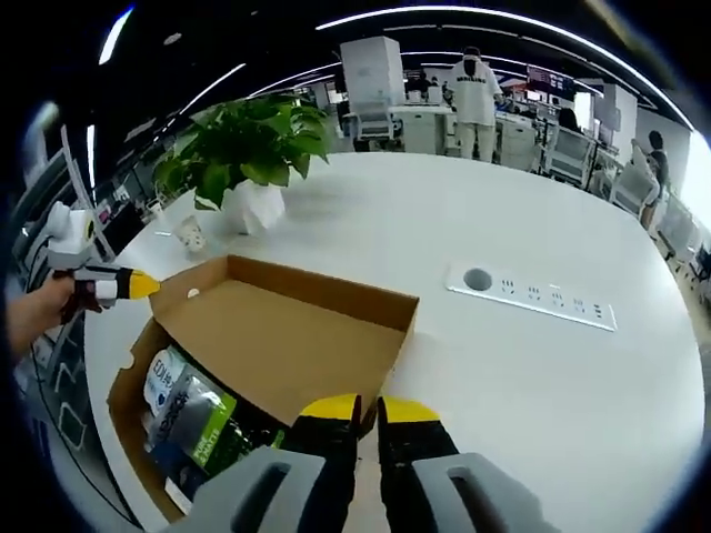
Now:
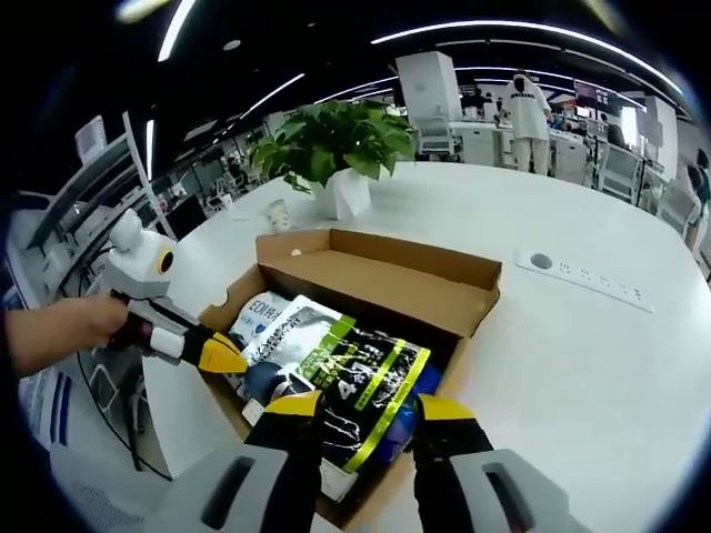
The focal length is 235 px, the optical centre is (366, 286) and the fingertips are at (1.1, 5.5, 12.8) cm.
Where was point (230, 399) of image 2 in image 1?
[153, 472]
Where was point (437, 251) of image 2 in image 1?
[342, 286]
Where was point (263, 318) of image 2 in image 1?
[163, 386]
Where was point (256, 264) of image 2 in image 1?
[152, 318]
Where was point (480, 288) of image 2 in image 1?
[393, 329]
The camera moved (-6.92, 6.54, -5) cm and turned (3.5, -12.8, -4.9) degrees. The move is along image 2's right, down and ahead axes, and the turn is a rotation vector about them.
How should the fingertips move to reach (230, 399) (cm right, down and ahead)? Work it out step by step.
Match in image 1: (153, 472)
Lens distortion: too large to triangulate
Depth by eye ≈ 18.7 cm
Right of the camera ≈ -13.7 cm
Down from the camera ≈ 11.3 cm
Offset = (right, down, depth) − fingertips = (-13.7, 11.3, 18.7) − (1.1, 5.5, 12.8) = (-14.8, 5.8, 5.9) cm
Between the fingers? no
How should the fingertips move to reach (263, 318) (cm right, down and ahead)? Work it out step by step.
Match in image 1: (163, 386)
Lens distortion: too large to triangulate
Depth by eye ≈ 25.7 cm
Right of the camera ≈ -12.2 cm
Down from the camera ≈ 3.8 cm
Offset = (right, down, depth) − fingertips = (-12.2, 3.8, 25.7) − (1.1, 5.5, 12.8) = (-13.3, -1.7, 12.9) cm
Between the fingers? no
